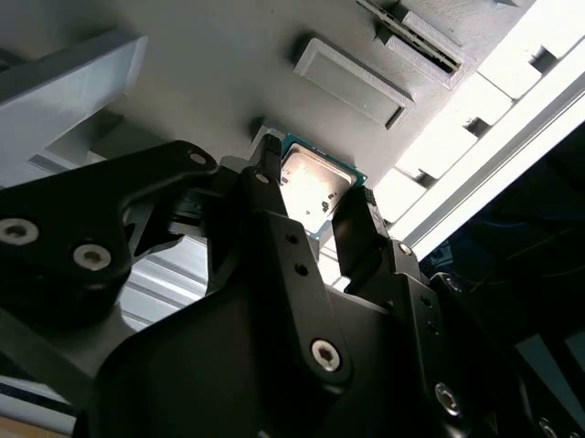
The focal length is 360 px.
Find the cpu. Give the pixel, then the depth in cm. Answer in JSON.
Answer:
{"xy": [315, 184], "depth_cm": 14.9}

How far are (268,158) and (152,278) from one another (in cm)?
19.9

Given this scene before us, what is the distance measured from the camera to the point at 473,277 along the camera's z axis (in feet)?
4.474

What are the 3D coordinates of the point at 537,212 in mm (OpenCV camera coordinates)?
(799, -16, 1161)

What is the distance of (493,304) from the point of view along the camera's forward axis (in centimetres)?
143.7

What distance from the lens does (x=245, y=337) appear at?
70 mm

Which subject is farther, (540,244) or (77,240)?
(540,244)

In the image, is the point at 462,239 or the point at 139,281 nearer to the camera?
the point at 139,281

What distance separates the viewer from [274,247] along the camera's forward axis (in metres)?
0.083

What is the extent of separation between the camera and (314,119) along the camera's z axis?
19.0 cm

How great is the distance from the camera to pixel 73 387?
6.0 cm

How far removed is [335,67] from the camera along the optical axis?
165mm

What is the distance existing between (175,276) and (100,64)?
0.176 m

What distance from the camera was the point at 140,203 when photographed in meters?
0.087

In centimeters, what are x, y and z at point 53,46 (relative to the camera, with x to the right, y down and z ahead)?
(-11.8, -8.5, 17.7)

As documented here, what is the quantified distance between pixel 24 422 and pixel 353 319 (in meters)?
1.061

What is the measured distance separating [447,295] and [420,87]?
0.111 meters

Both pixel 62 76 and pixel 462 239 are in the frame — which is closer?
pixel 62 76
